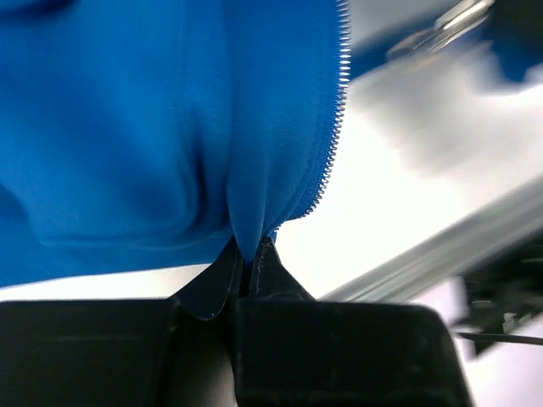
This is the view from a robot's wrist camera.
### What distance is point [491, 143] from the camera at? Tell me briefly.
The camera is 316 mm from point [491, 143].

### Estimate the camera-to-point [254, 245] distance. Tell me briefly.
The camera is 125 mm from point [254, 245].

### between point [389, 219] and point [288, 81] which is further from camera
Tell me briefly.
Looks like point [389, 219].

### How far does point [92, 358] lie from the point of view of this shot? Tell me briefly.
31 mm, roughly.

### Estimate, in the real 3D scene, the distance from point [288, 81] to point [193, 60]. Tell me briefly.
61 mm

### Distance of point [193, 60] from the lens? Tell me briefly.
The camera is 177 mm from point [193, 60].

